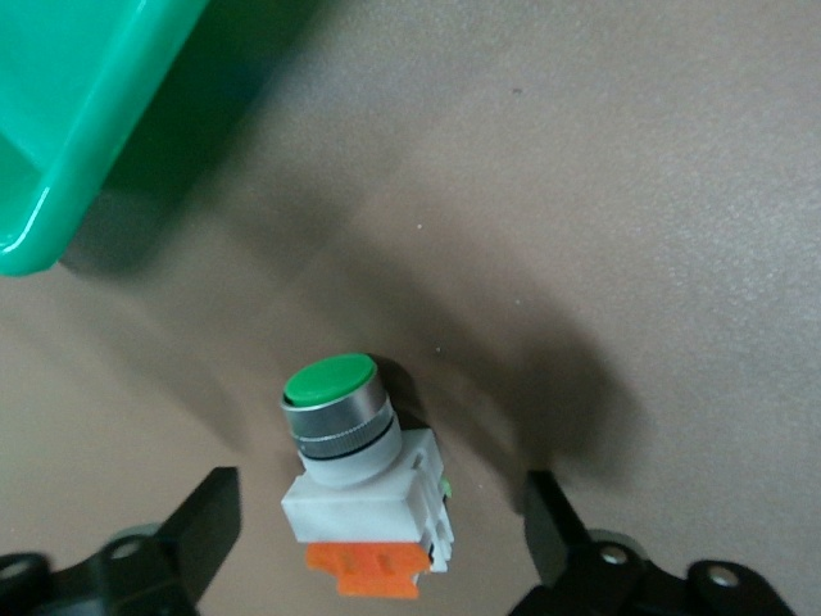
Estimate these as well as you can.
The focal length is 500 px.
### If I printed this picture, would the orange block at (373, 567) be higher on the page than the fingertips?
no

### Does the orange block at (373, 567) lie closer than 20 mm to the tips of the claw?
no

